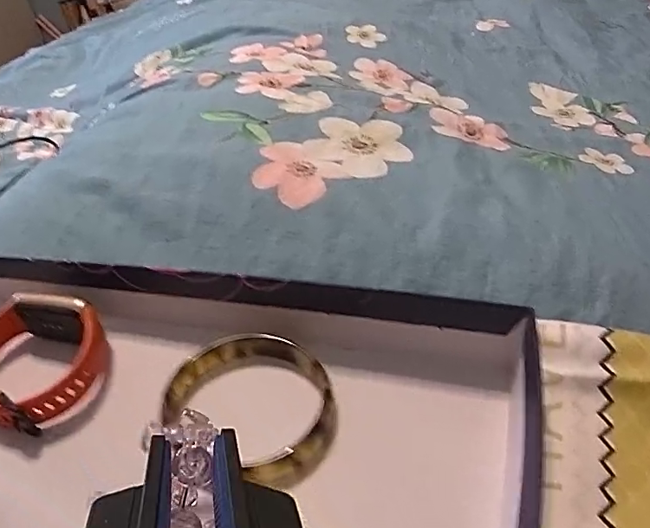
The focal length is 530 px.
Query: how far away is the surface at (620, 438) from the camera in this shot
Answer in cm.
Result: 16.2 cm
Query: Between the surface at (22, 353) and the surface at (619, 312), which is further from where the shot was taken?
Result: the surface at (619, 312)
Query: Estimate how far from the lens the surface at (147, 415) is. Answer in cm.
Result: 18.5 cm
Query: From the camera's point of view, which is nearer: the surface at (139, 379) or the surface at (217, 461)?
Result: the surface at (217, 461)
Query: Is the surface at (613, 273) more than 70 cm from where the picture was taken?
Result: no
Query: Could you tell me how far apart the surface at (620, 438) and the surface at (22, 353) really are (cm)?
Result: 25.2 cm
